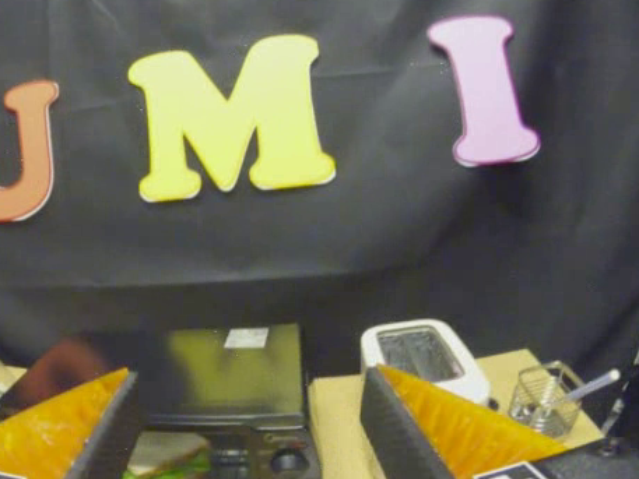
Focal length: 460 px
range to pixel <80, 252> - 77 centimeters
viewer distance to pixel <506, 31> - 69 centimeters
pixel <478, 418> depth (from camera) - 11 centimeters
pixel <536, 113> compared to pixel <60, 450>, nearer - pixel <60, 450>
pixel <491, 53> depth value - 70 centimeters
